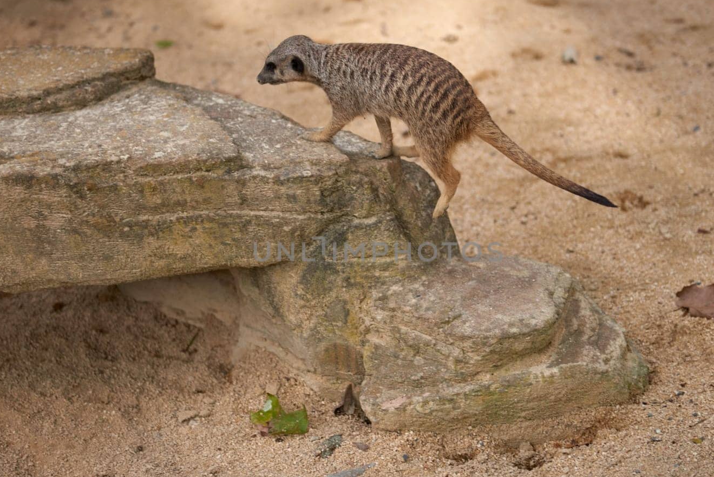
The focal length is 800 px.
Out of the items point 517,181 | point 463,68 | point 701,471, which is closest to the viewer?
point 701,471

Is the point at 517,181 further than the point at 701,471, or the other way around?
the point at 517,181

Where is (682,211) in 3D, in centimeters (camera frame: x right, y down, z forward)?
(155, -13, 380)

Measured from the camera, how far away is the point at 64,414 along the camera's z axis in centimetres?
281

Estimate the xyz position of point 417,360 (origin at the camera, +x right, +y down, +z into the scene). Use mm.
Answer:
(197, 396, 2593)

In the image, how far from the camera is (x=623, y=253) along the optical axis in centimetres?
358

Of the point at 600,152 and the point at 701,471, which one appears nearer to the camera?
the point at 701,471

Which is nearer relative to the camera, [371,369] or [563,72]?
[371,369]

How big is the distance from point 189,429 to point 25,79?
137 cm

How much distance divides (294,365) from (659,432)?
1.26 m

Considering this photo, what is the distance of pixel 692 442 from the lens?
7.96ft

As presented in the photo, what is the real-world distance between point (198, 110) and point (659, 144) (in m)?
2.68

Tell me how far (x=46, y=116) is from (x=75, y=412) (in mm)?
1028

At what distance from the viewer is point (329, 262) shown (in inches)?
105

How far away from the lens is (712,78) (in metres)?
4.85

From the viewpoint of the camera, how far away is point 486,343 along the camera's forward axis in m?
2.46

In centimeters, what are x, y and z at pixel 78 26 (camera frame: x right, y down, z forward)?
(-199, -151, 580)

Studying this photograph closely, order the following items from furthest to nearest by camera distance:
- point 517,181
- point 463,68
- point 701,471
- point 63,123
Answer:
point 463,68 → point 517,181 → point 63,123 → point 701,471

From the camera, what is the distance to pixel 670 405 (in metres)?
2.60

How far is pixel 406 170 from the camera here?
286 cm

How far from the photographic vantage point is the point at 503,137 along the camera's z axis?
8.60 feet

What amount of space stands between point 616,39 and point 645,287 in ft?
8.26

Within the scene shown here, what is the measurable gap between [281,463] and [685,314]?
1.67 meters
